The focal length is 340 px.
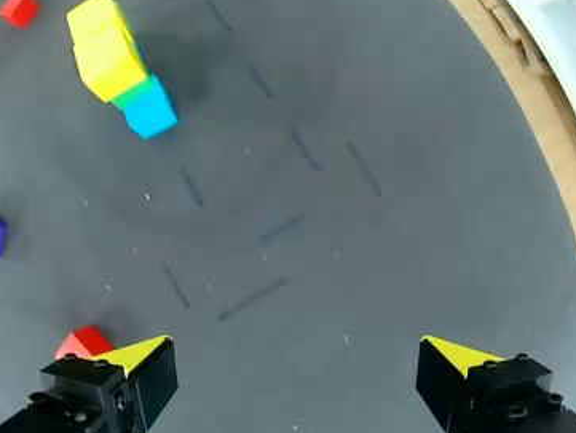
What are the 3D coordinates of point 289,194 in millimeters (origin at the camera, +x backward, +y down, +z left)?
(-236, -16, -1)

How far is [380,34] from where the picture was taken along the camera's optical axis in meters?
0.25

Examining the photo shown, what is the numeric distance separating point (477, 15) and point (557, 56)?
37.5 centimetres

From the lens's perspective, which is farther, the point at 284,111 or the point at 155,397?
the point at 284,111

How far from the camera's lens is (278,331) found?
0.23m

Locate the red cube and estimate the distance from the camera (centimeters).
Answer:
(83,341), 19.5 centimeters

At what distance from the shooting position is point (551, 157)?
3.342 feet

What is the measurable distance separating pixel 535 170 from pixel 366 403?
25.4cm

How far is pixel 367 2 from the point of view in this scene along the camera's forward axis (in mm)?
251

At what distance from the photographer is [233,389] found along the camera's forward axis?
22.5 cm

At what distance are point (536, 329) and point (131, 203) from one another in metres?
0.37

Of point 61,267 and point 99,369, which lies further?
point 61,267

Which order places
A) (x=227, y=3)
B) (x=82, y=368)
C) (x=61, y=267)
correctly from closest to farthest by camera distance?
(x=82, y=368)
(x=61, y=267)
(x=227, y=3)

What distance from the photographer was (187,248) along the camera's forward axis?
230 millimetres

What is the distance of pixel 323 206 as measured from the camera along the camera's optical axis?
0.24 m

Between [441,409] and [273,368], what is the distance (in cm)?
16.5

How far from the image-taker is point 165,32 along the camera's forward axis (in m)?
0.24

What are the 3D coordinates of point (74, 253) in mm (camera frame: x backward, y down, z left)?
(-225, 27, 168)
